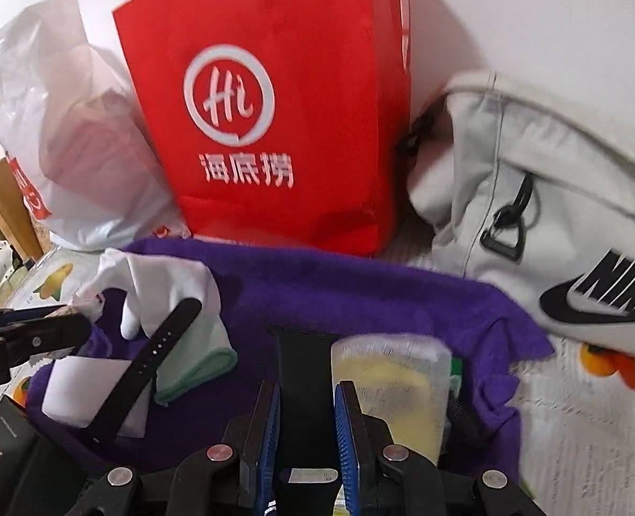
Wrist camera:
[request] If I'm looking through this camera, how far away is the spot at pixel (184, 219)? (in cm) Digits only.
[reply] 35.6
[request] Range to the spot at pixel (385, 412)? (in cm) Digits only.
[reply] 14.9
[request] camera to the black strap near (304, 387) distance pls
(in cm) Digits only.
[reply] 11.3
